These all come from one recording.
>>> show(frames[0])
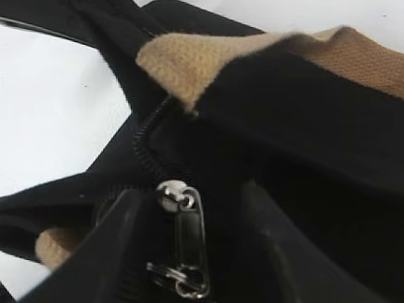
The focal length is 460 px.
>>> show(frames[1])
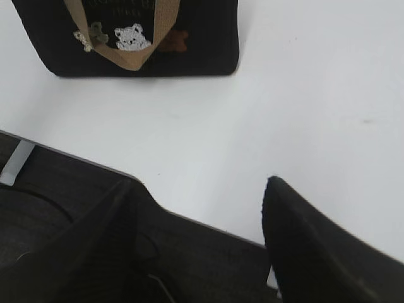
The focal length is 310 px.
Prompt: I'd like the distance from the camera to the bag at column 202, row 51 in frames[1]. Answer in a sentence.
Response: The camera is 0.371 m from the bag at column 202, row 51 in frames[1].

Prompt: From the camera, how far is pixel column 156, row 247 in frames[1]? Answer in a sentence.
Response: The camera is 1.049 m from pixel column 156, row 247 in frames[1].

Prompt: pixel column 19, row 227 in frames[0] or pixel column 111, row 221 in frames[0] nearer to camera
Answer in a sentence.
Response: Pixel column 111, row 221 in frames[0] is closer to the camera.

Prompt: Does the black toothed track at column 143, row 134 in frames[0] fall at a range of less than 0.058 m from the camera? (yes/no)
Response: no

